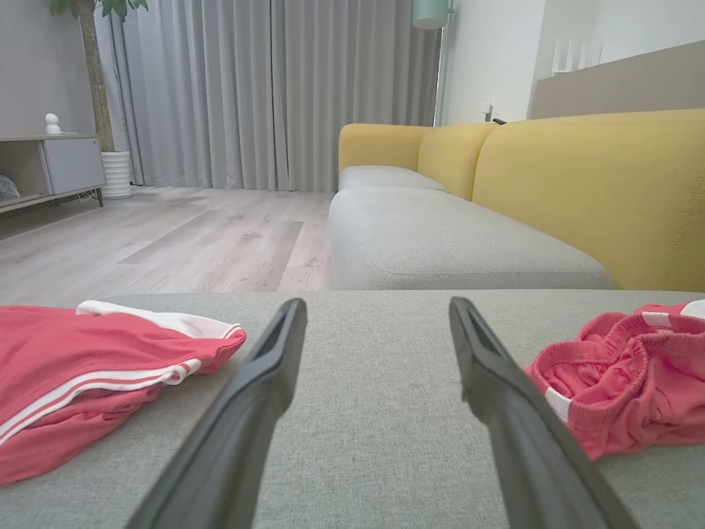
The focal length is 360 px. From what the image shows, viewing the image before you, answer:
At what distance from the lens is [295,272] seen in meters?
1.58

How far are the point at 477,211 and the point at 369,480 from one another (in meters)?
1.08

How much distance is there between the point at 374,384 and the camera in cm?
28.8

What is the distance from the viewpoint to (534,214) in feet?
3.76

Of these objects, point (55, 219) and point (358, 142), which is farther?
point (358, 142)

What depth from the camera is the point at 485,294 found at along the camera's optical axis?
486 millimetres

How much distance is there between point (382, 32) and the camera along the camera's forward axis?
3.35 metres

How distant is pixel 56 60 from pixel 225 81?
1235mm

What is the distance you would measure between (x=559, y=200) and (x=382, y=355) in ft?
3.08

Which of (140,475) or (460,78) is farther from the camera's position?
(460,78)

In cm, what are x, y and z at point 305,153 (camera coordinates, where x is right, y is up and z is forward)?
(-45.5, 109.2, 363.9)

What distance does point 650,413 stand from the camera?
0.20m

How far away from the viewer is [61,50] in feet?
8.78

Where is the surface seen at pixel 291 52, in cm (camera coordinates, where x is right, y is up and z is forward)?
(-55.3, 193.0, 336.3)

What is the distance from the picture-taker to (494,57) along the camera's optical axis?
7.214 ft

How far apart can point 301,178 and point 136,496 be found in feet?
12.04

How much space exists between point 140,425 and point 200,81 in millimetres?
3822

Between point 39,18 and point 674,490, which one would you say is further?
point 39,18

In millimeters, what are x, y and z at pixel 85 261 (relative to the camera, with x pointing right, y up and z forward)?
(-1180, 14, 1637)

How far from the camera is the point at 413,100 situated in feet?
11.60

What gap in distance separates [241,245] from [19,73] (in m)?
1.93

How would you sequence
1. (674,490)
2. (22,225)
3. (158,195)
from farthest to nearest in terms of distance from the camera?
(158,195)
(22,225)
(674,490)

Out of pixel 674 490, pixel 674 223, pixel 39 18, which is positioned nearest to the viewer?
pixel 674 490
